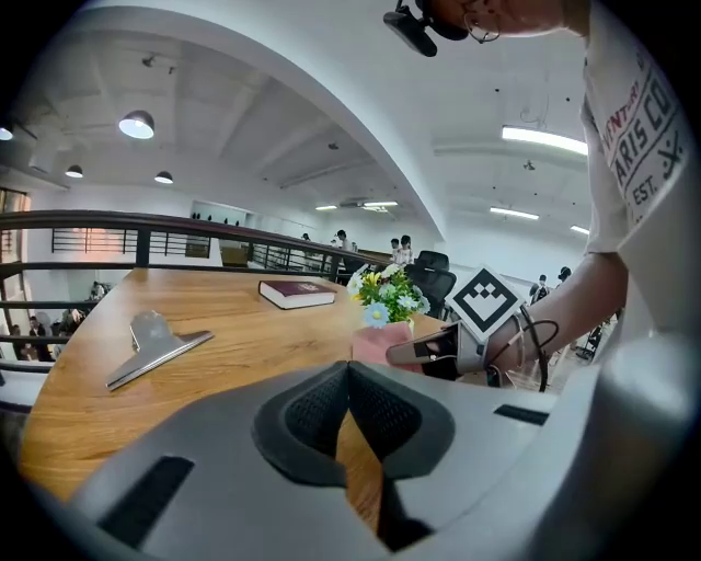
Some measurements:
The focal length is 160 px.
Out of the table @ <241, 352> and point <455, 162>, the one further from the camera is point <455, 162>.
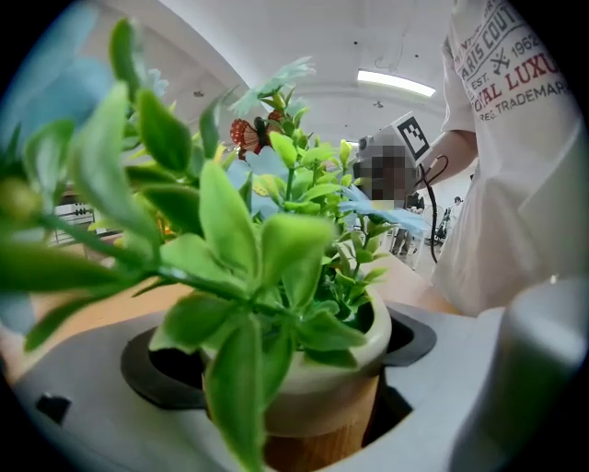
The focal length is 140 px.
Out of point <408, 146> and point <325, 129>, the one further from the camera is point <325, 129>.
